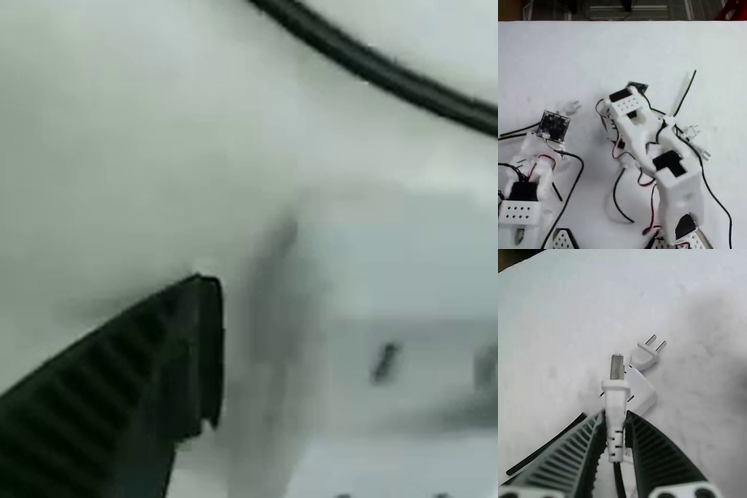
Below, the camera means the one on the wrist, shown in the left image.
Looking through the camera, the spot at (108, 151) is about 110 mm away.
The image puts the spot at (40, 144) at a depth of 109 mm.
The spot at (496, 263) has a depth from the camera of 113 mm.
